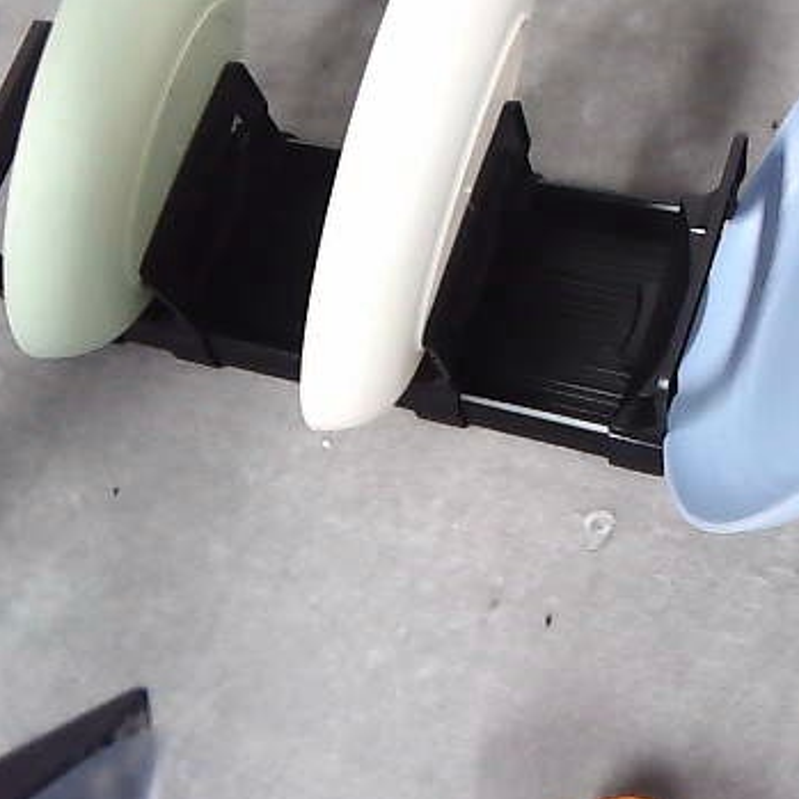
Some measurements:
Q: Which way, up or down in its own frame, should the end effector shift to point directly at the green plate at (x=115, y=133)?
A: up
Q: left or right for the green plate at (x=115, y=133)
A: left
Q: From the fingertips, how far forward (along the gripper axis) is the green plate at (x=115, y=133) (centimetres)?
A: about 25.9 centimetres
